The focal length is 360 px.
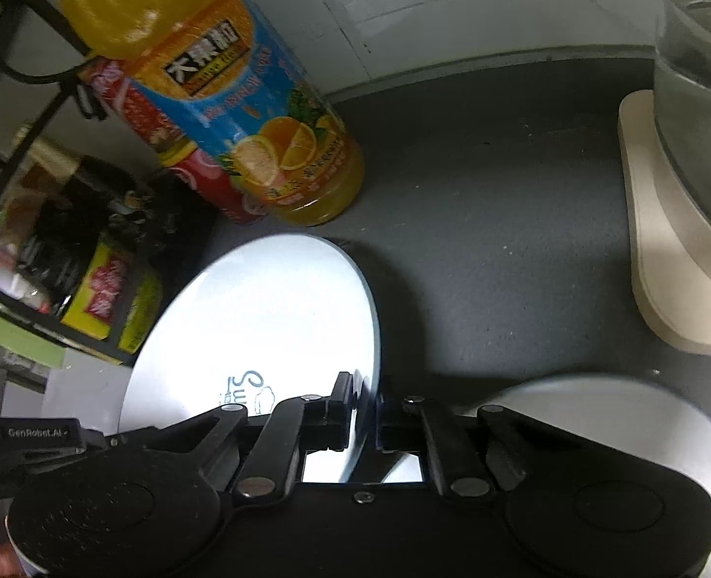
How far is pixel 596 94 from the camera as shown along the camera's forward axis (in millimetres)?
176

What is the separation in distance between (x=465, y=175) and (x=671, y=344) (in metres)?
0.16

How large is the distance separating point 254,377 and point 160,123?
0.19 metres

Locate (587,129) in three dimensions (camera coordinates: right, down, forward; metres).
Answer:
(0.152, -0.107, 0.187)

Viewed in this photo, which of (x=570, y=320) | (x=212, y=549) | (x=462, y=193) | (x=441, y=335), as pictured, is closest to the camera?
(x=212, y=549)

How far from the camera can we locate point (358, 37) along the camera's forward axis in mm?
202

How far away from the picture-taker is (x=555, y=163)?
191 millimetres

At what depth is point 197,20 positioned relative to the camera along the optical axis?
4.93 inches

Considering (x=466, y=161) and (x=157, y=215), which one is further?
(x=157, y=215)

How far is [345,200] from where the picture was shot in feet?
0.81

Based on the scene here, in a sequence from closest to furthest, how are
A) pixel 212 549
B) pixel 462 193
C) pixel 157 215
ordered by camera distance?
pixel 212 549
pixel 462 193
pixel 157 215

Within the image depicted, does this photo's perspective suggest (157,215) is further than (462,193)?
Yes

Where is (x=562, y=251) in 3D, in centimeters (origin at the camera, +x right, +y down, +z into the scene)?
(10.9, -2.0, 16.9)

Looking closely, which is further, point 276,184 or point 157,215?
point 157,215

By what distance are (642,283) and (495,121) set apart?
15.9cm

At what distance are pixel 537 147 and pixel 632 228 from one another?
0.09 m

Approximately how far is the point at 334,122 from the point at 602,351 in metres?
0.20

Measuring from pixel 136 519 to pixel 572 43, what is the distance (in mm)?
288

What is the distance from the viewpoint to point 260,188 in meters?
0.22

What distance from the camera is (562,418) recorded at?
113mm

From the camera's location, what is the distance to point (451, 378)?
0.558ft

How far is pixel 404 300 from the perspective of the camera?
0.664 feet

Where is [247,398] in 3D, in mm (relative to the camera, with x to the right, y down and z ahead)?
(-63, 63, 198)
